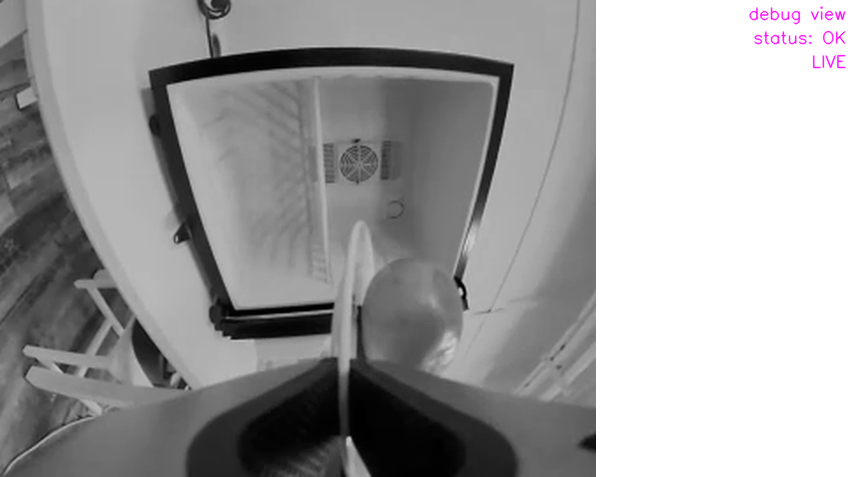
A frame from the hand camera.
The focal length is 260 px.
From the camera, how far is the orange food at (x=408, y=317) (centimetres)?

12.8

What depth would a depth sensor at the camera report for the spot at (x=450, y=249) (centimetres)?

43.1

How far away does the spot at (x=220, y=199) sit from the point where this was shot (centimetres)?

44.8

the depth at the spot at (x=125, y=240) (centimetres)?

27.9

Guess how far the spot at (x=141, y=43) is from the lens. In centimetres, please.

28.0

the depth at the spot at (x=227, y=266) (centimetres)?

44.9

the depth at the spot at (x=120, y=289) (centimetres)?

28.7

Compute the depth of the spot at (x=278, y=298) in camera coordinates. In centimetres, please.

48.9

